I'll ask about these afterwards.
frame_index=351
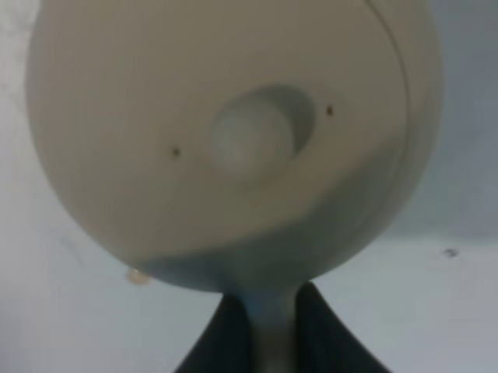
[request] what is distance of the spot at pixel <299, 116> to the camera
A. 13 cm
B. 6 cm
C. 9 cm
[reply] A. 13 cm
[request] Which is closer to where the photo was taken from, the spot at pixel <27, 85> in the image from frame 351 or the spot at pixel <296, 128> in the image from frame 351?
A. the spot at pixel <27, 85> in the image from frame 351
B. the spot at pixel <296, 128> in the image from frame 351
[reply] B. the spot at pixel <296, 128> in the image from frame 351
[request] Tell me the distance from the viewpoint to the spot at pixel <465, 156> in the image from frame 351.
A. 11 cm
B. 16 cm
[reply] B. 16 cm
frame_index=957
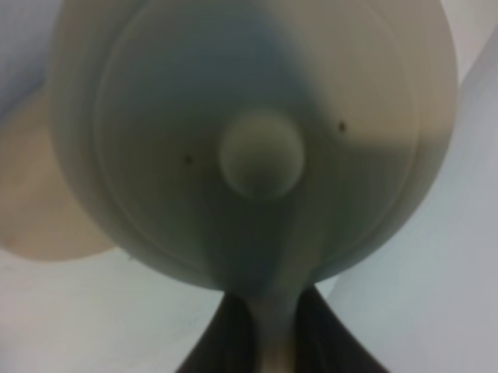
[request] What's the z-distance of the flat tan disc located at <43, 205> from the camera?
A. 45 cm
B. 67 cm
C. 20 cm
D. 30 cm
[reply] C. 20 cm
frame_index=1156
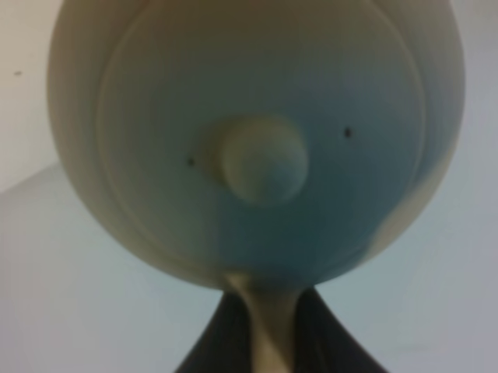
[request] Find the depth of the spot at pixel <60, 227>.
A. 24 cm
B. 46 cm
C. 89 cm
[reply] B. 46 cm
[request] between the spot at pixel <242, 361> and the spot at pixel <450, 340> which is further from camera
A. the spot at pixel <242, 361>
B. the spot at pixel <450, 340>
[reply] B. the spot at pixel <450, 340>
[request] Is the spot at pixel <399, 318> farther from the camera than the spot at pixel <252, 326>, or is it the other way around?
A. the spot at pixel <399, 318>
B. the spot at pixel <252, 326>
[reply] A. the spot at pixel <399, 318>
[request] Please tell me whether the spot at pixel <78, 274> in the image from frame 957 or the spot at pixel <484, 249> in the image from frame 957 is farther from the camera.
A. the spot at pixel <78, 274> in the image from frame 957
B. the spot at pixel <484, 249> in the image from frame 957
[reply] B. the spot at pixel <484, 249> in the image from frame 957
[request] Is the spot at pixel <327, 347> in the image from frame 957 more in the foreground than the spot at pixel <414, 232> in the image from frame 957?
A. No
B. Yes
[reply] B. Yes
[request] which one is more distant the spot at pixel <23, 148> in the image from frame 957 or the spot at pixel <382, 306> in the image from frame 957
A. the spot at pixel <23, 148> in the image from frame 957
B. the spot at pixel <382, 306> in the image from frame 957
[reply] B. the spot at pixel <382, 306> in the image from frame 957
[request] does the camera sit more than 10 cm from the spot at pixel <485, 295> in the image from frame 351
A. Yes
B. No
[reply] A. Yes
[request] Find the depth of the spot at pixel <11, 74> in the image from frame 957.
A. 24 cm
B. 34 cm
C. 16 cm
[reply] C. 16 cm
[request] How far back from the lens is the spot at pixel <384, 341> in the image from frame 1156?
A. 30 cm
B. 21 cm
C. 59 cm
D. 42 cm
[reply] D. 42 cm
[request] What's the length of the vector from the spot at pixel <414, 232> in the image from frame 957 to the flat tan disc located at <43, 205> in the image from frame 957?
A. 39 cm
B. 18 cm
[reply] A. 39 cm
